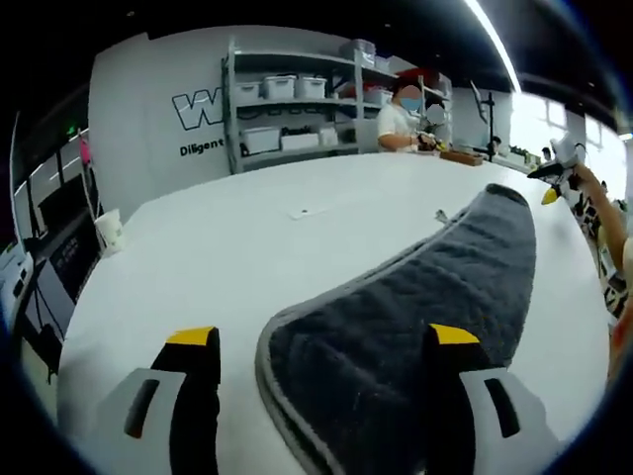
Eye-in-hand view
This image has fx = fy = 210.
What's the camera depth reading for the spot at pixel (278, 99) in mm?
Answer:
1674 mm
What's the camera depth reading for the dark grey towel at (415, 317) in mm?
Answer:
156 mm
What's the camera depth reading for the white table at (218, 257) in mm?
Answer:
272 mm
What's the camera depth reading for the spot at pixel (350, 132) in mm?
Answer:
2807 mm
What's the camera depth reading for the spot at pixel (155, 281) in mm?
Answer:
223 mm
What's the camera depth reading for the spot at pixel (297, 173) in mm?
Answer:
716 mm
